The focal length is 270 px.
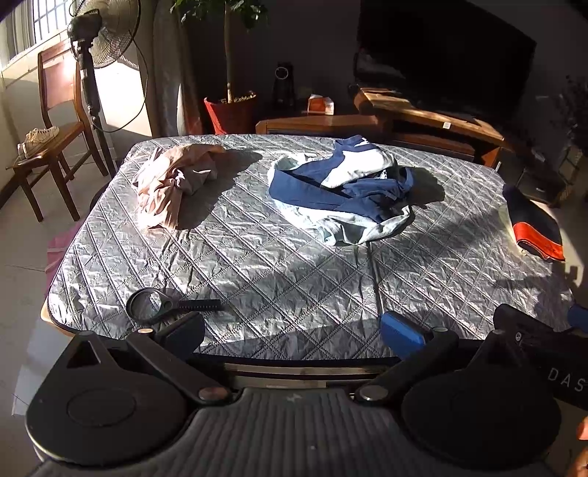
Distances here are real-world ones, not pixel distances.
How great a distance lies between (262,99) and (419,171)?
95.7cm

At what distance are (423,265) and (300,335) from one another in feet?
0.908

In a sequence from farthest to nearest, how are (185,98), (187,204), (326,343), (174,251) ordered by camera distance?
(185,98) > (187,204) > (174,251) > (326,343)

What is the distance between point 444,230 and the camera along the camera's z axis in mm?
554

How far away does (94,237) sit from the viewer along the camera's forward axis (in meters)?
0.489

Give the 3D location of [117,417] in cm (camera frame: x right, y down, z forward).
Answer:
(-4.0, 3.8, 4.3)

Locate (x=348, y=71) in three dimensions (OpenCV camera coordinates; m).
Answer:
(0.282, -0.898, 1.150)

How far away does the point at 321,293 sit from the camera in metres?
0.438

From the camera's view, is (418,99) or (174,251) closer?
(174,251)

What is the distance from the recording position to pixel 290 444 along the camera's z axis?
0.044m

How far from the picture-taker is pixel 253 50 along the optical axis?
1.079 meters

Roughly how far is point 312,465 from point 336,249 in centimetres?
47.0

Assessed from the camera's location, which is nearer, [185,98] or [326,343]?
[326,343]

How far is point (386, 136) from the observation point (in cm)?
117.5

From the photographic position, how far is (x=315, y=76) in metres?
1.183

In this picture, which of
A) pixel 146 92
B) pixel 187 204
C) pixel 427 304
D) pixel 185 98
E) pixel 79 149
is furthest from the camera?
pixel 79 149

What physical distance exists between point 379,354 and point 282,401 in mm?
357

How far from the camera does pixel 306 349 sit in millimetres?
374

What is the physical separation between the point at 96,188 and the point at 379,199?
1512mm

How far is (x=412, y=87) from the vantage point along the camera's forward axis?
111.5 cm

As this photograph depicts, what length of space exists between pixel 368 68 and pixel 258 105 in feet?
1.930

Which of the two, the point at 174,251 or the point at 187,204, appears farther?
the point at 187,204

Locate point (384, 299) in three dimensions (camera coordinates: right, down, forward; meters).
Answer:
(0.152, 0.084, 0.433)
